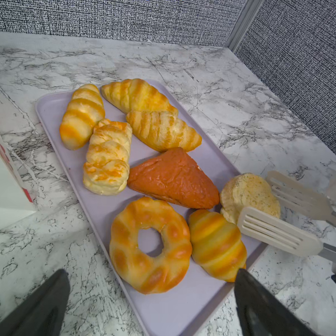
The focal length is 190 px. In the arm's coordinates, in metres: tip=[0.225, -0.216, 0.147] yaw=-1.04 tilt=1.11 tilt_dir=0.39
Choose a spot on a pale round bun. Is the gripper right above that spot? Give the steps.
Pale round bun: pixel (248, 192)
Going straight down, the gripper lands at: (112, 300)
Error right in the picture ≈ 0.176 m
Error up in the picture ≈ 0.122 m
Picture right, in the arm's axes = (cos(yaw), sin(yaw)) = (cos(-1.04), sin(-1.04)) = (0.506, -0.862)
Picture up, in the arm's axes = (-sin(yaw), cos(yaw)) = (0.862, 0.506)
Move = error right · picture right + error up · picture up = 0.176 · (0.506, -0.862) + 0.122 · (0.862, 0.506) = (0.194, -0.090) m
Goal = tip + move = (0.225, -0.216) + (0.194, -0.090) = (0.419, -0.306) m
Distance to move = √(0.194² + (-0.090)²) = 0.214 m
Lined up (within 0.02 m)? 0.214 ≥ 0.02, so no
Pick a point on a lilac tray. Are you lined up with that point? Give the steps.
Lilac tray: pixel (53, 116)
Going straight down, the gripper lands at: (112, 300)
Error right in the picture ≈ -0.123 m
Error up in the picture ≈ 0.238 m
Picture right, in the arm's axes = (cos(yaw), sin(yaw)) = (cos(-1.04), sin(-1.04)) = (0.506, -0.862)
Picture up, in the arm's axes = (-sin(yaw), cos(yaw)) = (0.862, 0.506)
Move = error right · picture right + error up · picture up = -0.123 · (0.506, -0.862) + 0.238 · (0.862, 0.506) = (0.143, 0.226) m
Goal = tip + move = (0.225, -0.216) + (0.143, 0.226) = (0.368, 0.010) m
Distance to move = √(0.143² + 0.226²) = 0.267 m
Lined up (within 0.02 m)? 0.267 ≥ 0.02, so no
